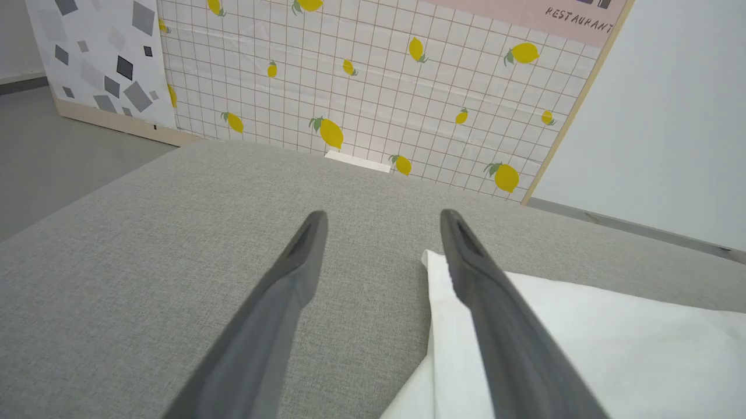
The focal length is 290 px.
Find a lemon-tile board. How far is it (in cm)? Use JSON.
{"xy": [428, 86], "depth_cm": 82.4}
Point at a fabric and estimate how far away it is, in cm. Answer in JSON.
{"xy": [130, 272], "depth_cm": 22.2}
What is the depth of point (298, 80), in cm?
87.5
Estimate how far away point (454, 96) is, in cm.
82.6
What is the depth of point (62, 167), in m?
0.87
